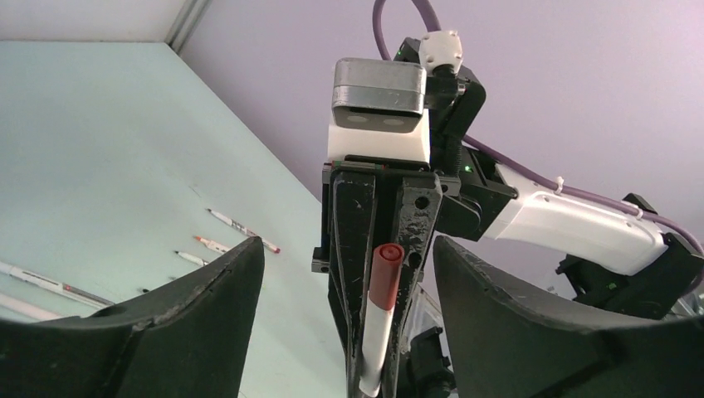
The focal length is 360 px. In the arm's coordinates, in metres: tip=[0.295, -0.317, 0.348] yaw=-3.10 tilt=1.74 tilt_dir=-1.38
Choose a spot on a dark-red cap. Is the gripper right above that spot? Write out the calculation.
Dark-red cap: at (387, 269)
Where the gripper would land: below the image
Error right in the image ≈ 0.016 m
Error up in the image ≈ -0.011 m (as if seen from straight overhead; perspective puts the point's pixel above the landing spot)
Image right, in the arm's axes = (cos(yaw), sin(yaw)) = (cos(-3.10), sin(-3.10)) = (-0.999, -0.042)
Image up, in the arm's axes = (-sin(yaw), cos(yaw)) = (0.042, -0.999)
Move = error right × image right + error up × image up = 0.016 × (-0.999, -0.042) + (-0.011) × (0.042, -0.999) = (-0.016, 0.010) m
Goal = tip + move = (0.295, -0.317) + (-0.016, 0.010) = (0.279, -0.307) m
Length of the move = √((-0.016)² + 0.010²) = 0.019 m
Lined up (within 0.02 m)? 0.019 < 0.02, so yes
